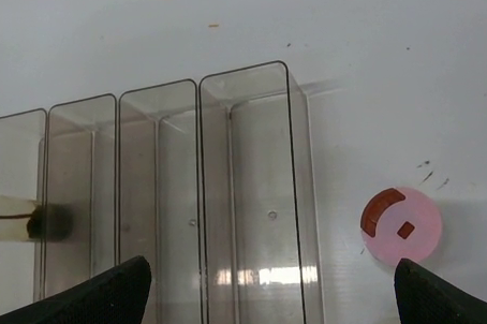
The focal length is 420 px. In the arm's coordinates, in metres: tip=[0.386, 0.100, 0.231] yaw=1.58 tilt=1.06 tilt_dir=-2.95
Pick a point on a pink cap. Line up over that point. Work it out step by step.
Pink cap: at (400, 218)
Where the gripper would land: (362, 275)
Error right in the picture: about 0.038 m
Error up in the picture: about 0.032 m
Picture right, in the arm's axes = (cos(yaw), sin(yaw)) = (cos(1.58), sin(1.58)) = (-0.009, 1.000)
Picture up, in the arm's axes = (-sin(yaw), cos(yaw)) = (-1.000, -0.009)
Move = error right * picture right + error up * picture up = 0.038 * (-0.009, 1.000) + 0.032 * (-1.000, -0.009) = (-0.032, 0.038) m
Goal = tip + move = (0.386, 0.100) + (-0.032, 0.038) = (0.354, 0.138) m
Length of the move = sqrt((-0.032)^2 + 0.038^2) = 0.050 m
Lined up before the move (within 0.02 m)? 0.050 >= 0.02, so no
